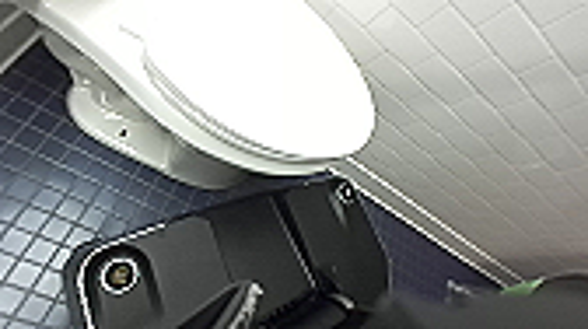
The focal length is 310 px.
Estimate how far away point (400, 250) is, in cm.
133.4
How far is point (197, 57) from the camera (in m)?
0.482
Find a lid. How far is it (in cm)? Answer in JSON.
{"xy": [253, 61], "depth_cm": 53.9}
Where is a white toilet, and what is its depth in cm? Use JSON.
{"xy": [218, 89], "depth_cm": 48.6}
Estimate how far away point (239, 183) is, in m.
0.962
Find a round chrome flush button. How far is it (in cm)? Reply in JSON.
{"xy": [120, 274], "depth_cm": 48.6}
